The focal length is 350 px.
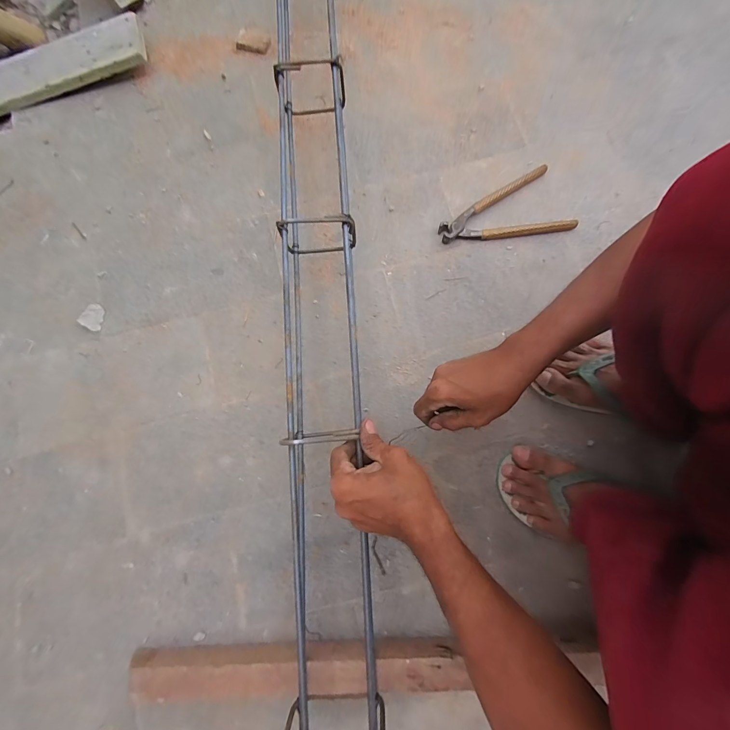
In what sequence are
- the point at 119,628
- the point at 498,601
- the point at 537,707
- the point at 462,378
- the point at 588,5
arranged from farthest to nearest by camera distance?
the point at 588,5
the point at 119,628
the point at 462,378
the point at 498,601
the point at 537,707

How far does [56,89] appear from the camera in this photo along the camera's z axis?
63.9 cm

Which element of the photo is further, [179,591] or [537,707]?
[179,591]

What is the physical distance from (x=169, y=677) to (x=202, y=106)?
0.870m

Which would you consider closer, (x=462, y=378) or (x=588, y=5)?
(x=462, y=378)

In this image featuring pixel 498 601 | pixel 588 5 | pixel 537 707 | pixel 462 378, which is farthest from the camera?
pixel 588 5

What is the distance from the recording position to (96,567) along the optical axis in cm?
48.0

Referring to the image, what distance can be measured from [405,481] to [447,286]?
13.28 inches

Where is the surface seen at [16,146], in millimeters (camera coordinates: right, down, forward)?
(-632, -395, 633)

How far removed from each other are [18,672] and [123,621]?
0.451 feet

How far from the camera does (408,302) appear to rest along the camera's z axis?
0.550 metres

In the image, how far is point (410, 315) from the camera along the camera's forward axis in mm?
547

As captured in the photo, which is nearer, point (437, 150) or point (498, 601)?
point (498, 601)

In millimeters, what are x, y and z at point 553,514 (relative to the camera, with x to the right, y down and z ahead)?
(244, 193, 452)

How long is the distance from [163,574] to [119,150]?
2.317 feet

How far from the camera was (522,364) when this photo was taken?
356mm

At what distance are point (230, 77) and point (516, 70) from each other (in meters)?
0.526

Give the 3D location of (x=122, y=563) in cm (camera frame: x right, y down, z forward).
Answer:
(-33.4, 27.4, 48.2)

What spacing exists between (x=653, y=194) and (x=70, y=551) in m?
1.041

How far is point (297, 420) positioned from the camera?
0.465 metres

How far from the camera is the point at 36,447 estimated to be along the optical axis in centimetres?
51.9

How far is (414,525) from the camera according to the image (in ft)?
1.047

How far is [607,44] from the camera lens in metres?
0.642
